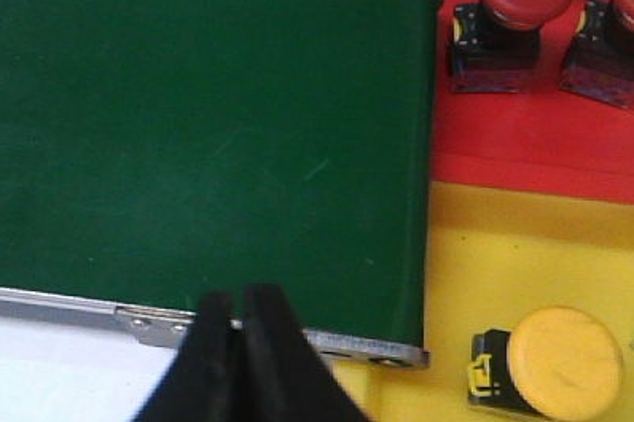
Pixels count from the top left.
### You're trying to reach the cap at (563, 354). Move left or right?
Right.

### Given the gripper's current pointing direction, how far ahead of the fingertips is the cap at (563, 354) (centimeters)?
12.6 centimeters.

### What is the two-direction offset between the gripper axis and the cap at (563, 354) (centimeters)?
10.7 centimeters right, then 9.0 centimeters down.

